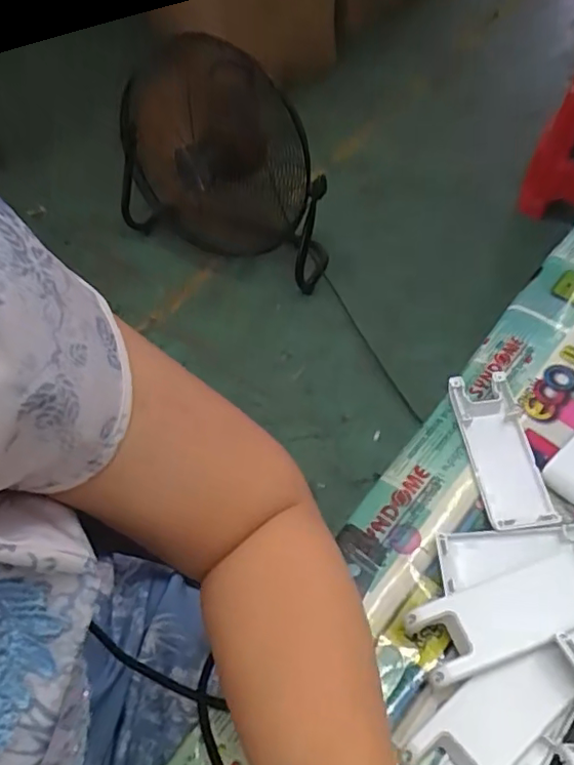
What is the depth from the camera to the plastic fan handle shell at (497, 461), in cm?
37.7
